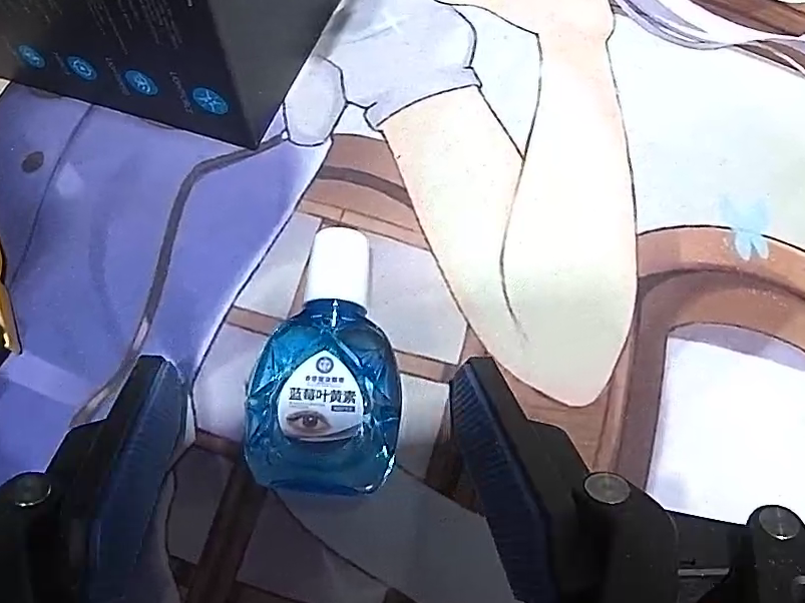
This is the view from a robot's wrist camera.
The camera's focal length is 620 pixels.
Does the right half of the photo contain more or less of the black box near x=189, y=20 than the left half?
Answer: less
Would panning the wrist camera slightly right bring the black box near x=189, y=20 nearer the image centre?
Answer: no
